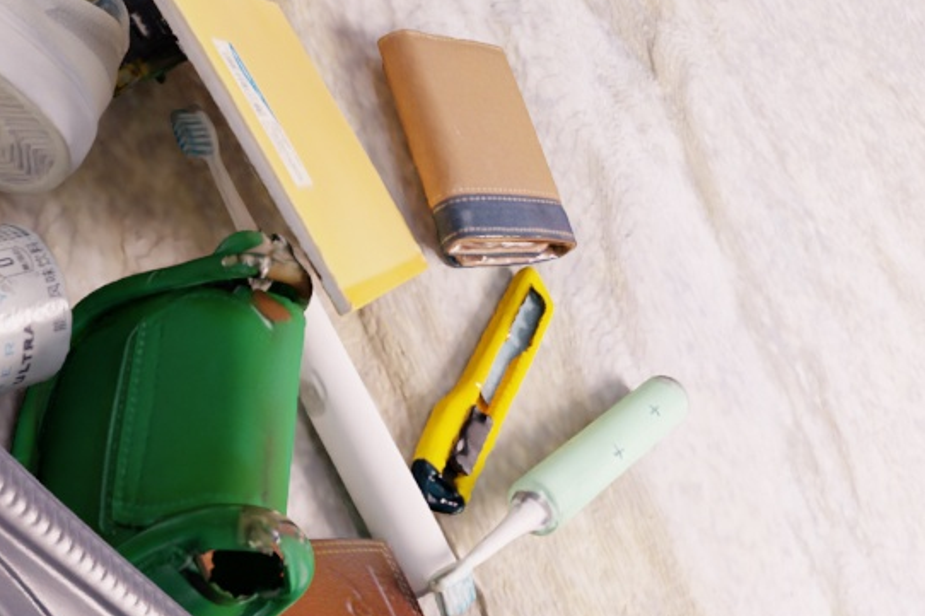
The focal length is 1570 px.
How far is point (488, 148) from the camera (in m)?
0.74
